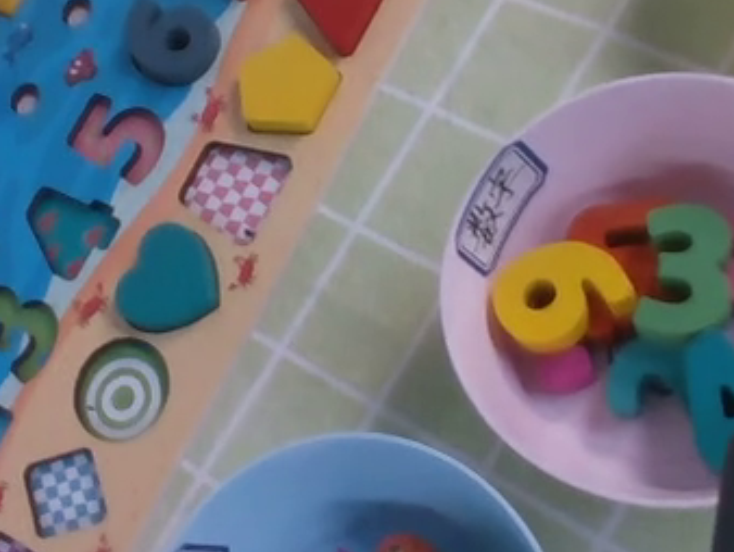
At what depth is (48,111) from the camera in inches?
19.15

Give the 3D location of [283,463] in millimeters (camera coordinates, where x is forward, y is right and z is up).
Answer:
(375, -24, -53)

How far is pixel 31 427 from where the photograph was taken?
44.8cm

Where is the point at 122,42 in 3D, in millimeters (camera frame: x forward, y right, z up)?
(485, -90, 87)

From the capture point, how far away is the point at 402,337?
1.359 ft

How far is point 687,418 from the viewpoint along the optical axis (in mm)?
374

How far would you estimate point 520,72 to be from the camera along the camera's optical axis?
432 millimetres

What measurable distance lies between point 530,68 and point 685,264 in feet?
0.308

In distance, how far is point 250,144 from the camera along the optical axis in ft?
1.491

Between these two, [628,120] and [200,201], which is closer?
[628,120]

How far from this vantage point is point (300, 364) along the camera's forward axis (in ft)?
1.390

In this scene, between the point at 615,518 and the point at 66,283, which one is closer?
the point at 615,518

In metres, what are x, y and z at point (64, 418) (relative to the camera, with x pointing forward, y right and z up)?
(0.445, -0.102, -0.048)

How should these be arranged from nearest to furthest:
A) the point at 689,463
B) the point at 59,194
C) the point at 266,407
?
the point at 689,463 < the point at 266,407 < the point at 59,194

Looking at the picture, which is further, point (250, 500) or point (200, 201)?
point (200, 201)

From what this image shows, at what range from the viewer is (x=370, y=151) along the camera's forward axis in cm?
44.0

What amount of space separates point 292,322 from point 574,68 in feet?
0.402

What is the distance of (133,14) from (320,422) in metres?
0.170

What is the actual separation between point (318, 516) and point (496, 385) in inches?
2.64

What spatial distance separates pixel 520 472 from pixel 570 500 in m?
0.017

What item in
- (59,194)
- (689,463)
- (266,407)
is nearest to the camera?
(689,463)

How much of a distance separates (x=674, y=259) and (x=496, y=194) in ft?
0.174

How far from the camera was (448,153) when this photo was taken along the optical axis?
430mm
